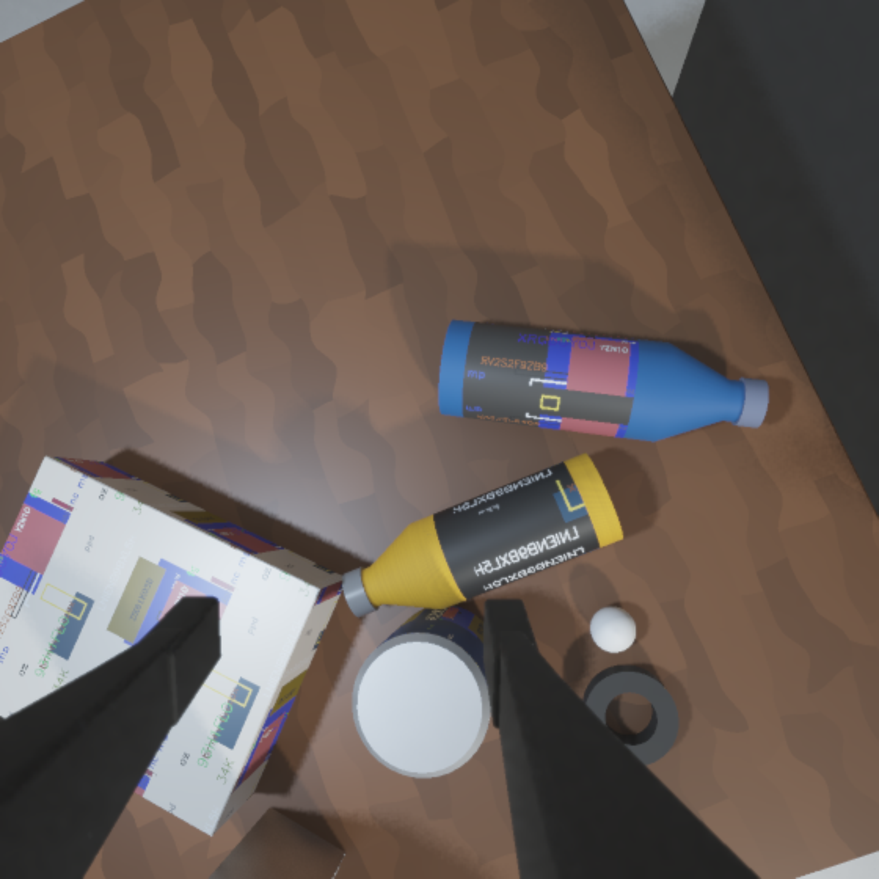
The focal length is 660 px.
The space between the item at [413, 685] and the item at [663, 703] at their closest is 5.7 centimetres.
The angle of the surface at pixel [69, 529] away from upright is 90°.
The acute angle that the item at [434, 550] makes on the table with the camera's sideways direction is 22°.
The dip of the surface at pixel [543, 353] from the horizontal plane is 18°.
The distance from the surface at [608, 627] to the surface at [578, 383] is 15.4 centimetres.
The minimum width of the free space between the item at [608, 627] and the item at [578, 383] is 10.9 centimetres.
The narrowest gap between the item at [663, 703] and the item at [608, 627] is 1.2 centimetres.
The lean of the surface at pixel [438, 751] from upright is 90°.
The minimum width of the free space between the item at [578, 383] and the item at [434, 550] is 1.3 centimetres.
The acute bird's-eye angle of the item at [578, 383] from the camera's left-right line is 8°.
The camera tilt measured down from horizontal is 80°.
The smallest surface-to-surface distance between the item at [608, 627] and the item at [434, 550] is 3.9 centimetres.
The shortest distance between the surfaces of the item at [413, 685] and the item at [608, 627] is 6.2 centimetres.
